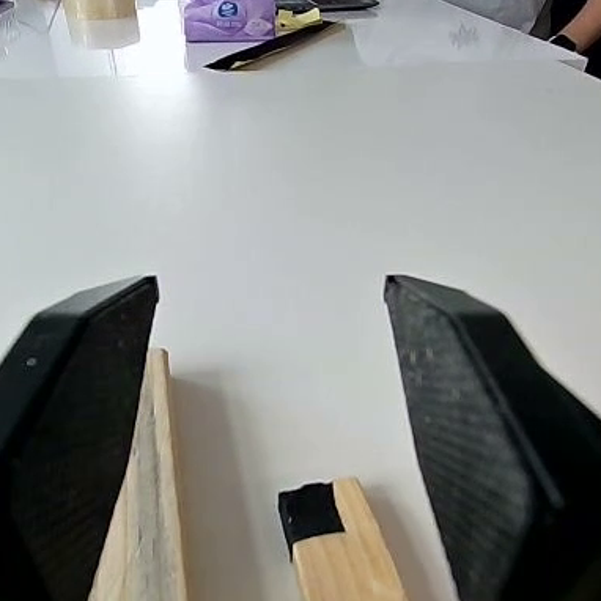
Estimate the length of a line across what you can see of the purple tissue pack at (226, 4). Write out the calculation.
Actual span ~ 11.6 cm
Opposite edges: (180, 4), (276, 4)
Span in the image = 276 - 180 = 96 px
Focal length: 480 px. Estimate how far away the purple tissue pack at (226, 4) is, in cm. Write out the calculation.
Depth = focal length * actual span / span in the image = 480 * 11.6 / 96 = 58.0 cm
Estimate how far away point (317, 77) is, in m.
0.47
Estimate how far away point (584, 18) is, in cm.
82.4
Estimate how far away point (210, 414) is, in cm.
16.5
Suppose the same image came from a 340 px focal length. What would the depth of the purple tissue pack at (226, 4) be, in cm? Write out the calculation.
Depth = focal length * actual span / span in the image = 340 * 11.6 / 96 = 41.1 cm
